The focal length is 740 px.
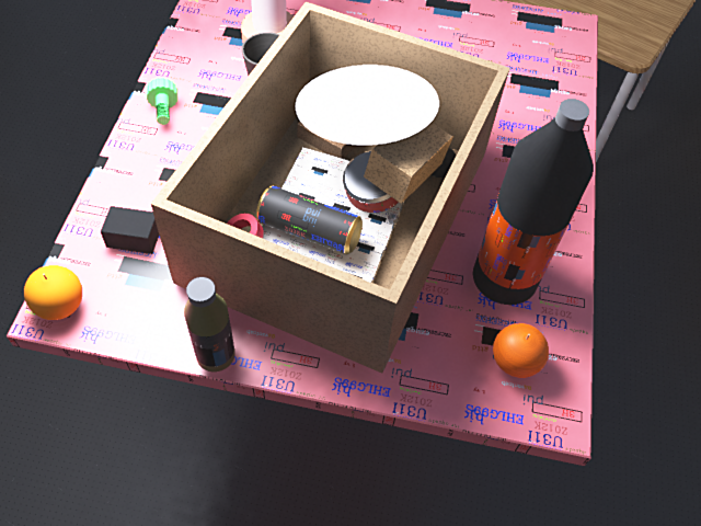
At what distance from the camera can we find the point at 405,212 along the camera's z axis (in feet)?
3.463

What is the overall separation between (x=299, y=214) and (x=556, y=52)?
59.5 centimetres

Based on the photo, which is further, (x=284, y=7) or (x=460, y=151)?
(x=284, y=7)

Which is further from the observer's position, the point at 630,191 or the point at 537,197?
the point at 630,191

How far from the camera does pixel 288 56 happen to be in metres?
1.025

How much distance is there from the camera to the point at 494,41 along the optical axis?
1.273 meters

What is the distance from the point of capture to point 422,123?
3.084 ft

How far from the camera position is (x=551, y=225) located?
837 mm

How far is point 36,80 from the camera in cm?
247.4

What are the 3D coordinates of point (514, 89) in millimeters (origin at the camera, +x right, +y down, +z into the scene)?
(265, -281, 1209)

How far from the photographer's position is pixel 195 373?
2.970ft

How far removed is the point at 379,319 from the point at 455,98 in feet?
1.283

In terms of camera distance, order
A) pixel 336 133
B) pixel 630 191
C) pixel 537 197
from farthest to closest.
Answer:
1. pixel 630 191
2. pixel 336 133
3. pixel 537 197

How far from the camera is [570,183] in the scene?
0.785 meters

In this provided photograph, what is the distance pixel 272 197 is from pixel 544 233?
34.7 cm

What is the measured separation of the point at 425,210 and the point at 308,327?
26.7 centimetres

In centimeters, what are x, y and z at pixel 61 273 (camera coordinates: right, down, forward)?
(-35.5, 1.3, 90.5)
